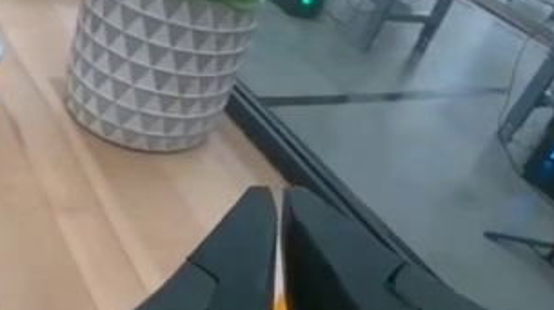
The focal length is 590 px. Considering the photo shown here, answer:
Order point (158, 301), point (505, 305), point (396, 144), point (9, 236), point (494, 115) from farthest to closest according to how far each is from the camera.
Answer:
point (494, 115)
point (396, 144)
point (505, 305)
point (9, 236)
point (158, 301)

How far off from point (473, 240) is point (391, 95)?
1.114 m

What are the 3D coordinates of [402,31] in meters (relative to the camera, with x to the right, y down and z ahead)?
(0.865, -0.867, 4.175)

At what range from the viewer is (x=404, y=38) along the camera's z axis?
4.096m

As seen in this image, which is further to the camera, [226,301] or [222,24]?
[222,24]

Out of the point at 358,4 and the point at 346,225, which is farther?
the point at 358,4

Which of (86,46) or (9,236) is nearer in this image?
(9,236)

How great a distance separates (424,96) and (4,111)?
124.42 inches

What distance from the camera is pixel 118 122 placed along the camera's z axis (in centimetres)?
42.2

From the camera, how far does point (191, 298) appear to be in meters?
0.066

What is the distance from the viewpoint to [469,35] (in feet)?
15.296

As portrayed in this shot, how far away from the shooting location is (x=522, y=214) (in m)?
2.692

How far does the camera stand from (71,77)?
1.418 feet

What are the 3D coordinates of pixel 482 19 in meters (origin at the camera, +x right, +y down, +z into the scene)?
(1.606, -1.080, 4.759)

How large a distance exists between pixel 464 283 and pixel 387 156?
72.6 centimetres

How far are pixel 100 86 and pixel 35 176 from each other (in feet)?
0.267

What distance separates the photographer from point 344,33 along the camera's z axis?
3.770 meters

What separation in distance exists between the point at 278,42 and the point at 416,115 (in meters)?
0.840

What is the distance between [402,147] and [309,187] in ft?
7.842

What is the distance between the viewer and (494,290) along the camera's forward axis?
84.20 inches

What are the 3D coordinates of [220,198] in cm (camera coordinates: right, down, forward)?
(-4.2, 3.1, 43.1)

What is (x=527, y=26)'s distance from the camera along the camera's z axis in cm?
410.8

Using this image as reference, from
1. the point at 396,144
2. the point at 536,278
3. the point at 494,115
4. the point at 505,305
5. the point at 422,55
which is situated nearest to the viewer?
the point at 505,305
